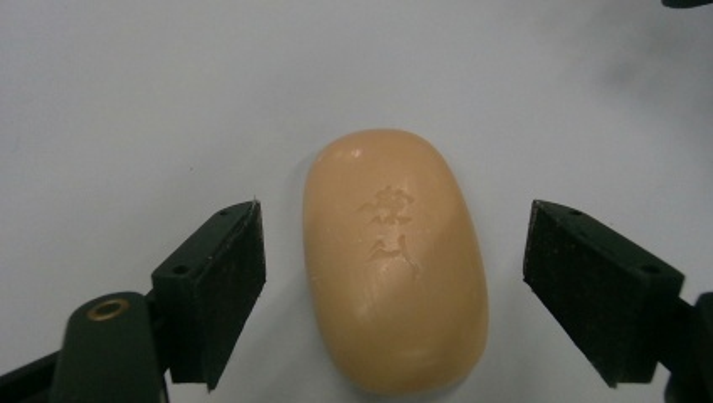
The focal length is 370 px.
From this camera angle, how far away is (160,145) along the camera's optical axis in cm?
16.1

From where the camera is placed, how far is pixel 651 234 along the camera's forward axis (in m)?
0.142

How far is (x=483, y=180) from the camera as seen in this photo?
0.152 metres

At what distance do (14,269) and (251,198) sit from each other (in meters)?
0.092

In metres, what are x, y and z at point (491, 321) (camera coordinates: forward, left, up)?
(0.129, -0.048, -0.043)

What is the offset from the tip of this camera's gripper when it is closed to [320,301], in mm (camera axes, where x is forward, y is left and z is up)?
(3, 21, -24)

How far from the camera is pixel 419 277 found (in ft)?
0.364

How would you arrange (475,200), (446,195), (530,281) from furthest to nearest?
(475,200) → (446,195) → (530,281)

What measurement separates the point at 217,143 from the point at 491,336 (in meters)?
0.135

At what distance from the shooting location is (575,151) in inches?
6.21

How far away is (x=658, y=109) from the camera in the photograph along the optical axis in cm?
16.6

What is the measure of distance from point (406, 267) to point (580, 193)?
0.292ft

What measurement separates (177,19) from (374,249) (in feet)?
0.560

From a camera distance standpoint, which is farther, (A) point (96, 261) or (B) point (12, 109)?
(B) point (12, 109)

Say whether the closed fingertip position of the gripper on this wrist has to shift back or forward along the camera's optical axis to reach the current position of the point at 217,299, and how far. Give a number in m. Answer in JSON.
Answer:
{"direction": "back", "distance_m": 0.042}

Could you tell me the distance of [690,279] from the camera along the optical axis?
0.135m

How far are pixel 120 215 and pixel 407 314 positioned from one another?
0.121 m

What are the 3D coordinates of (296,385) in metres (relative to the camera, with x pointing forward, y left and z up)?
(0.121, 0.020, -0.061)

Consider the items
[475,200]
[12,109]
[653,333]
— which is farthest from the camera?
[12,109]

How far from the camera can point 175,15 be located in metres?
0.194

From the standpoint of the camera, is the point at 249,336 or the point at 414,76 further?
the point at 414,76

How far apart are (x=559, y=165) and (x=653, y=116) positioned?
0.055 meters

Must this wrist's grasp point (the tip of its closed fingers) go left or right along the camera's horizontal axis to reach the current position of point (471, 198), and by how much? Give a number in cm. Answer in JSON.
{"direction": "right", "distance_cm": 3.7}

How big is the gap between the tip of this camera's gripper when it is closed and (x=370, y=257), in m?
0.011

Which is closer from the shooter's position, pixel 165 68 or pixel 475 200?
pixel 475 200

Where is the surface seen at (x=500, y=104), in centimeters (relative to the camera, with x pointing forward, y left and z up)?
(16.8, -6.6, 4.5)

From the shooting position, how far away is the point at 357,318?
4.32 inches
